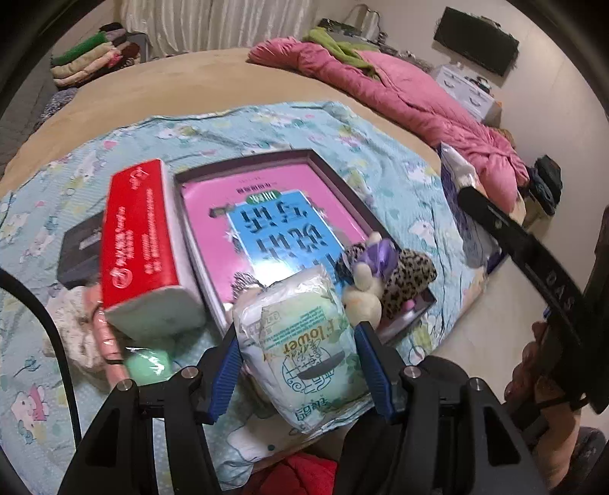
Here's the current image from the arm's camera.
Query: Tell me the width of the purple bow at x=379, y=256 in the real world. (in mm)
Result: about 33 millimeters
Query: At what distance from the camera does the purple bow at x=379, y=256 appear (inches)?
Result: about 8.4 inches
